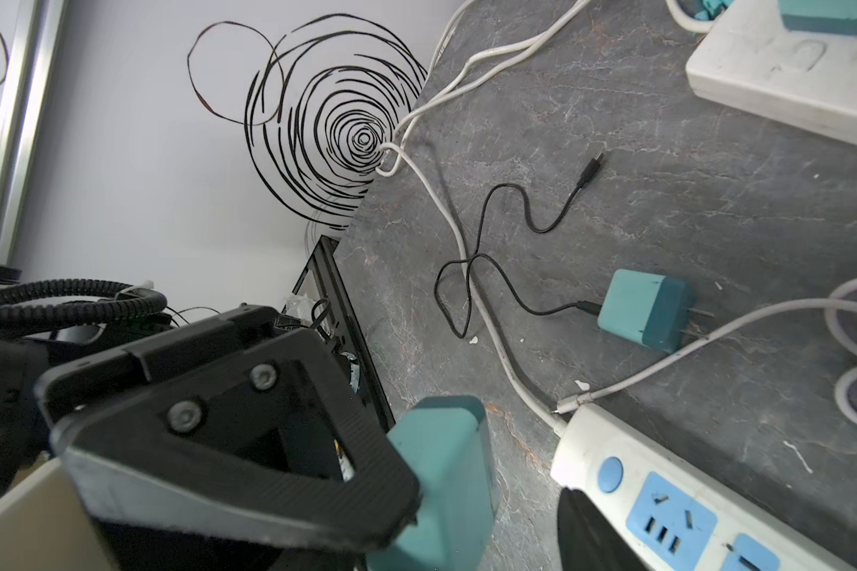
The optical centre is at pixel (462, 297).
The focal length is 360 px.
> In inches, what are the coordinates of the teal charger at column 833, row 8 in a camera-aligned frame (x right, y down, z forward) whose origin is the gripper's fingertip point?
[7.2, -7.2, 3.1]
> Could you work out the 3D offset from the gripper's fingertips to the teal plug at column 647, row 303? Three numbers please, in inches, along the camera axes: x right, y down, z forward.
[4.7, -1.9, 5.0]
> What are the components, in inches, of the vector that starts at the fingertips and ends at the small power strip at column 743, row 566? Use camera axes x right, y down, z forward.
[5.2, 2.5, 2.7]
